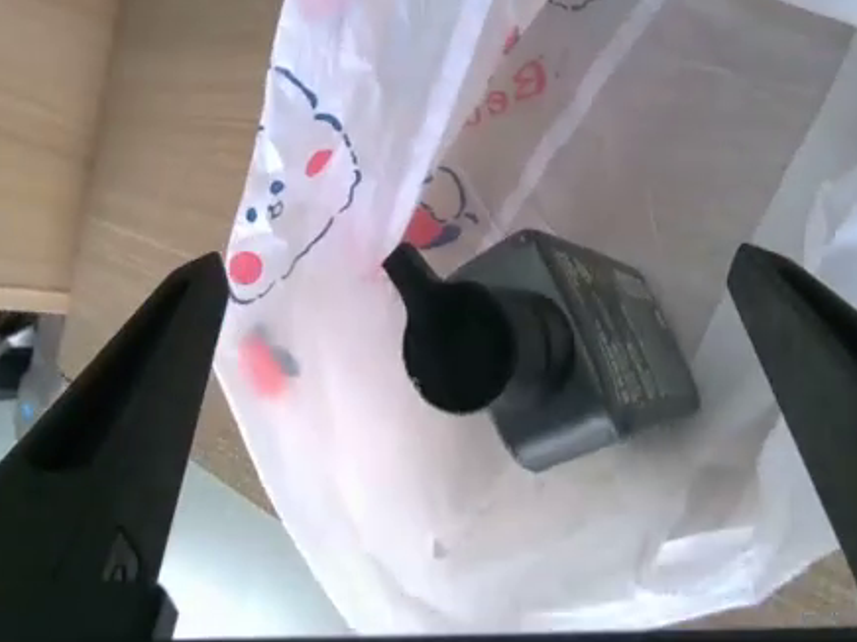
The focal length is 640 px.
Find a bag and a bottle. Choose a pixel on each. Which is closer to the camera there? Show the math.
Bag: at (669, 107), depth ≈ 24.2 cm
Bottle: at (537, 344), depth ≈ 15.3 cm
Compare the depths: 15.3 < 24.2
Closer: bottle
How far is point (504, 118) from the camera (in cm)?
28.7
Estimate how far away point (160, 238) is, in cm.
44.4
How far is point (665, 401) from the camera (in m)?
0.196
